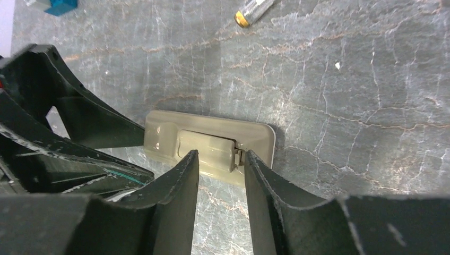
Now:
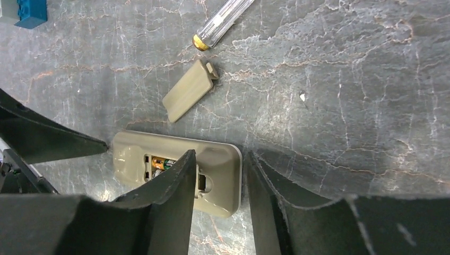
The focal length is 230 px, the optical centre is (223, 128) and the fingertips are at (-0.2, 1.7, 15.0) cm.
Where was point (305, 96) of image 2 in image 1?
[340, 65]
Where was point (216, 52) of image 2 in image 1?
[254, 30]
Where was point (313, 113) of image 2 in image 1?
[348, 79]
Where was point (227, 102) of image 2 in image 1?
[264, 74]
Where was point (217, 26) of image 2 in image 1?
[259, 4]
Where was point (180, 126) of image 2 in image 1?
[214, 98]
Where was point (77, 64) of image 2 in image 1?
[107, 47]
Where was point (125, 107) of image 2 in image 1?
[157, 84]
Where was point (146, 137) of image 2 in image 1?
[182, 115]
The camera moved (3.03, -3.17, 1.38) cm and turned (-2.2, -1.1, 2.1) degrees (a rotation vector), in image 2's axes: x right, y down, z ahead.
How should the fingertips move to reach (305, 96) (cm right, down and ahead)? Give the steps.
In image 1: (340, 65)
Lens distortion: small
Without the rotation = (340, 65) rotated by (2.2, 1.1, -2.1) degrees = (344, 50)
Disparity in y = 50 − 96 = -46 px
Pixels from centre = 50 − 128 = -78 px
Depth = (focal length × move down − pixels from centre × move ahead) / disparity = (230 × (-3.17) − (-78) × 1.38) / (-46) = (-729.1 − (-107.64)) / (-46) = -621.46 / (-46) = 13.5 cm
Right of the camera = (x − centre x) × depth / focal length = (305 − 223) × 13.5 / 230 = 4.8 cm
Down from the camera = (y − centre y) × depth / focal length = (96 − 128) × 13.5 / 230 = -1.9 cm
From the fingertips = (right, down, depth) − fingertips = (4.8, -1.9, 13.5) − (-0.2, 1.7, 15.0) = (5.0, -3.6, -1.5) cm
Between the fingers? no
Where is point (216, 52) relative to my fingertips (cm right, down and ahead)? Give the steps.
In image 1: (254, 30)
Lens distortion: small
Without the rotation = (254, 30) rotated by (2.2, 1.1, -2.1) degrees = (255, 18)
Disparity in x = 255 − 216 = 39 px
Pixels from centre = 255 − 223 = 32 px
Depth = (focal length × move right − pixels from centre × move ahead) / disparity = (230 × 3.03 − 32 × 1.38) / 39 = (696.9 − 44.16) / 39 = 652.74 / 39 = 16.7 cm
Right of the camera = (x − centre x) × depth / focal length = (216 − 223) × 16.7 / 230 = -0.5 cm
Down from the camera = (y − centre y) × depth / focal length = (52 − 128) × 16.7 / 230 = -5.5 cm
From the fingertips = (right, down, depth) − fingertips = (-0.5, -5.5, 16.7) − (-0.2, 1.7, 15.0) = (-0.3, -7.2, 1.7) cm
Between the fingers? no
